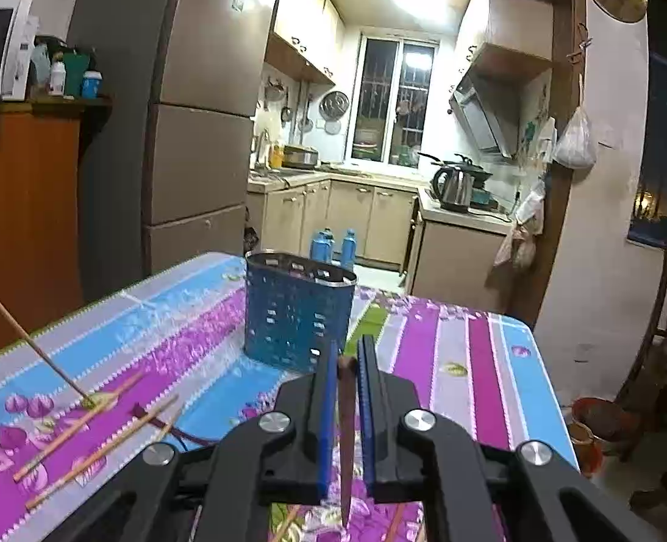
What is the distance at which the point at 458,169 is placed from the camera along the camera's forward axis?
1801 millimetres

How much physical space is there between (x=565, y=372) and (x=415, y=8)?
114.63 inches

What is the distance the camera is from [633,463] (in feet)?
3.584

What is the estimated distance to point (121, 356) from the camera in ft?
1.511

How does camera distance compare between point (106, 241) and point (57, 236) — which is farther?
point (106, 241)

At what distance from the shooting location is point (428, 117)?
3.417 m

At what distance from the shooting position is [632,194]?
1236mm

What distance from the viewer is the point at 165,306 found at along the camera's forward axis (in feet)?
2.029

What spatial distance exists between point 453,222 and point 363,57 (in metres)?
2.547

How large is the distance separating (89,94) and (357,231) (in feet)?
8.854

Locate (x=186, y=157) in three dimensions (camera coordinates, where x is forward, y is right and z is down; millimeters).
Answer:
(1056, -457, -346)

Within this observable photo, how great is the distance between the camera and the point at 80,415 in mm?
336

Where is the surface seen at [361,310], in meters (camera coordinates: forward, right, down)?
(0.711, 0.053, 0.076)

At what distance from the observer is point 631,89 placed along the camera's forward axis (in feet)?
3.609

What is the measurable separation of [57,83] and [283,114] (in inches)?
105.13

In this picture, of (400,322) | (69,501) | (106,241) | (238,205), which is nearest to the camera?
(69,501)

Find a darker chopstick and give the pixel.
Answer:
(345,442)

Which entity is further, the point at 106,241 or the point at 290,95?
the point at 290,95
